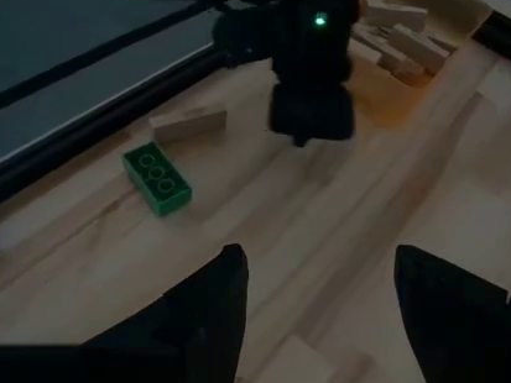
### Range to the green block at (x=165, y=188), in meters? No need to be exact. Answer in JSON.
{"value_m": 0.35}

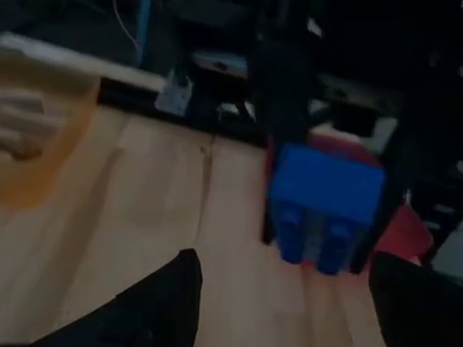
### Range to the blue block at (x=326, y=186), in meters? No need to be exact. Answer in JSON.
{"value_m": 0.12}

